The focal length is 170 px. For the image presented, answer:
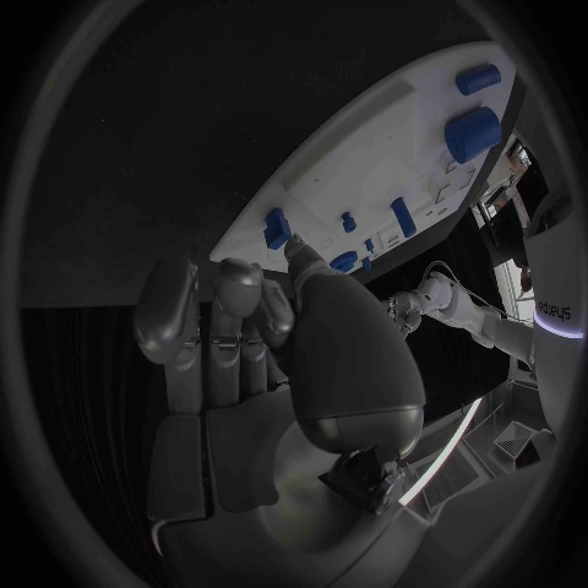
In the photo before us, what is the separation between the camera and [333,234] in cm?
22.1

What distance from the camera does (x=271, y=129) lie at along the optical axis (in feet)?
0.277

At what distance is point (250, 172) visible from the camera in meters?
0.108

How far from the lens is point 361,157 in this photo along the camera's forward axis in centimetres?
9.6

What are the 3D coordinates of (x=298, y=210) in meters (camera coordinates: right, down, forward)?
(0.008, -0.066, 0.154)

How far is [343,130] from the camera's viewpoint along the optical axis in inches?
3.24

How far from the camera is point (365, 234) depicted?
25.4 centimetres

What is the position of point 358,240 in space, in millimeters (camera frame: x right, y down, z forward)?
(119, -74, 268)

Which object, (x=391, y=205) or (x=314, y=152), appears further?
(x=391, y=205)

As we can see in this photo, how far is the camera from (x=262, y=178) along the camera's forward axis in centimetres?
11.6

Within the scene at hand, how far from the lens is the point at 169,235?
0.125 metres

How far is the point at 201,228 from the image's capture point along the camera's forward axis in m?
0.136

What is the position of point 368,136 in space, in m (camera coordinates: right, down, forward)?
(0.051, -0.082, 0.081)

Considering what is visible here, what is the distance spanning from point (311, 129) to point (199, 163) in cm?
7.8

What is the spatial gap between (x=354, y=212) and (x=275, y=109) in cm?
11.7

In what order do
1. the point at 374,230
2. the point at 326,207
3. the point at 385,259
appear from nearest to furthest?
the point at 326,207, the point at 374,230, the point at 385,259

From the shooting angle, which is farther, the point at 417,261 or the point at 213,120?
the point at 417,261

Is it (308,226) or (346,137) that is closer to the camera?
(346,137)

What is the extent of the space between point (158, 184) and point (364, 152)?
145 mm

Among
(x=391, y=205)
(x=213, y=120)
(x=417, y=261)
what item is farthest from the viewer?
(x=417, y=261)

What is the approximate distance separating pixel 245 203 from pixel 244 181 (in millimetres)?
21

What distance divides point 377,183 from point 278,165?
9.0cm

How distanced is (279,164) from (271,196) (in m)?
0.023
